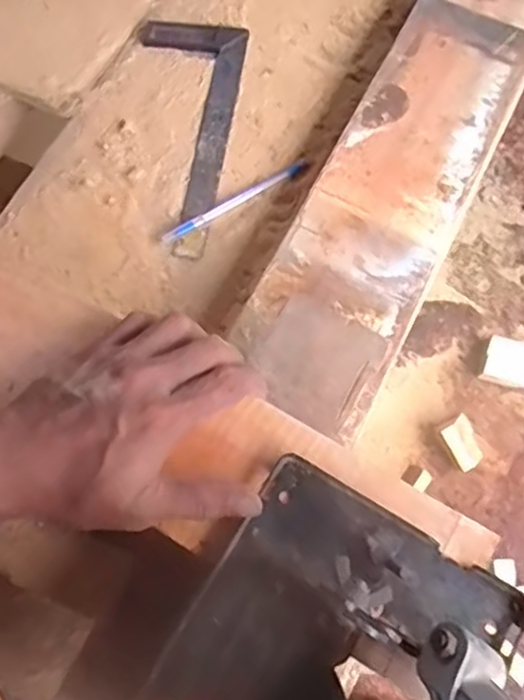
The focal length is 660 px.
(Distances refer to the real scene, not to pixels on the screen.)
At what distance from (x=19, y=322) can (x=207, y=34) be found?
39.1 centimetres

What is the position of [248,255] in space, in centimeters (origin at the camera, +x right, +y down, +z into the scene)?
(-1.2, -8.2, 56.7)

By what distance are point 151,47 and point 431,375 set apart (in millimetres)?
924

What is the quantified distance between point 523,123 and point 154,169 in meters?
1.234

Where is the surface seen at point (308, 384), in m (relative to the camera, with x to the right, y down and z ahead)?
(0.029, 0.022, 0.425)

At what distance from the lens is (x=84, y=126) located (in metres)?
0.607

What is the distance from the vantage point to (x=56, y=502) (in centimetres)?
32.8

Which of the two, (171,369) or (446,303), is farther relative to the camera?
(446,303)

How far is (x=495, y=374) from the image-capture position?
4.425 ft

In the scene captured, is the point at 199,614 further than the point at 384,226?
No

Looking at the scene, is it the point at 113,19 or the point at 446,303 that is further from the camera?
the point at 446,303

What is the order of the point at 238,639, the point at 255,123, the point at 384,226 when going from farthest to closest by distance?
the point at 255,123 → the point at 384,226 → the point at 238,639

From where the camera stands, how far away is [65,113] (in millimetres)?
625

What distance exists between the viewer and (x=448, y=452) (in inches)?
50.19

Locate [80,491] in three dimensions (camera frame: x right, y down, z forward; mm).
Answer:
(-90, 70, 326)

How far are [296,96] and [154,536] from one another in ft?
1.399

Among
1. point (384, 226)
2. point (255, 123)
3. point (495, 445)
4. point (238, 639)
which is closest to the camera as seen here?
point (238, 639)

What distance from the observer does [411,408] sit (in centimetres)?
130.3

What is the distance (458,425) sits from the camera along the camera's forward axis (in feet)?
4.204

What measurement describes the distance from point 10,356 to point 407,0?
53.4 cm

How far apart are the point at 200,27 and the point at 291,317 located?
0.375m

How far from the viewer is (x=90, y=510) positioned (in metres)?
0.326

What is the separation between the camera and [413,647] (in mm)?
313
